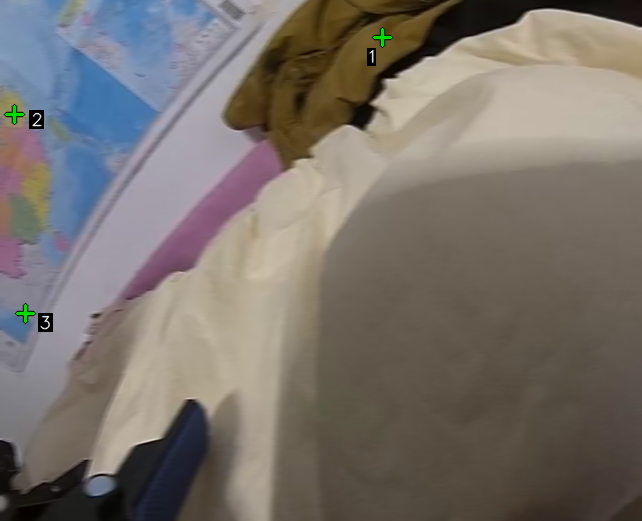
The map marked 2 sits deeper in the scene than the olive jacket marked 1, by 13 centimeters.
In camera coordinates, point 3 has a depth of 63 centimeters.
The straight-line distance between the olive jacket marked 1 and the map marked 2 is 50 centimeters.
